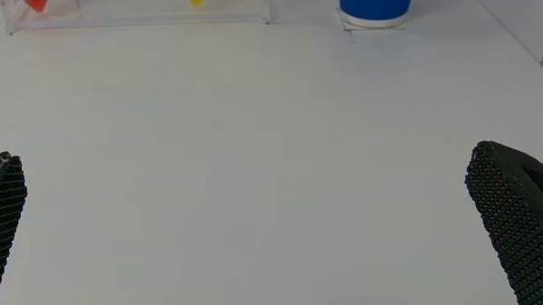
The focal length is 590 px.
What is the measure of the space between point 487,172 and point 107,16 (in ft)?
1.532

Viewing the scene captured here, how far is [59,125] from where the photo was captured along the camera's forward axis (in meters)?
0.391

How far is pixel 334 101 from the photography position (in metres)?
0.424

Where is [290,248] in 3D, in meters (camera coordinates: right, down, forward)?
(0.009, 0.049, 0.302)

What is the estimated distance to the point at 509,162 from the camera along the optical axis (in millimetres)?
117

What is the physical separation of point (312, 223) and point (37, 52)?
29.5 centimetres

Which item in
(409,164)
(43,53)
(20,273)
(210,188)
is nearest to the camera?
(20,273)

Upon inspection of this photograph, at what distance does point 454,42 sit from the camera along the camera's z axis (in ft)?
1.666

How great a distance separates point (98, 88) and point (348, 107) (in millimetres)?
183

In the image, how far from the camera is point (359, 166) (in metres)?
0.362

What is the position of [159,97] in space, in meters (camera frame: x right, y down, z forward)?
(-0.082, -0.040, 0.424)

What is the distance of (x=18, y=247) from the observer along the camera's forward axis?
0.293 metres

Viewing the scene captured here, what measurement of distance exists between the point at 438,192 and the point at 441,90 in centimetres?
12.1

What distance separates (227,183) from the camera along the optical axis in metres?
0.345

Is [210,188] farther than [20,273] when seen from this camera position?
Yes

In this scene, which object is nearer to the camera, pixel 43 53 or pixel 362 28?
pixel 43 53

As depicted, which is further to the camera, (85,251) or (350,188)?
(350,188)

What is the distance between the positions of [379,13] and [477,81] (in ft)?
0.356

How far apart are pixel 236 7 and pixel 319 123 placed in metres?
0.193

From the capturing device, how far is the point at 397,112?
415 mm

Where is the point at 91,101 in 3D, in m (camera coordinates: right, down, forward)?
(-0.130, -0.037, 0.417)

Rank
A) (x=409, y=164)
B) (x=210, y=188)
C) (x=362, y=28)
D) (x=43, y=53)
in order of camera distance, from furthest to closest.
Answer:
(x=362, y=28) → (x=43, y=53) → (x=409, y=164) → (x=210, y=188)

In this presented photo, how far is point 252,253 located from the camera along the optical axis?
29.7 cm
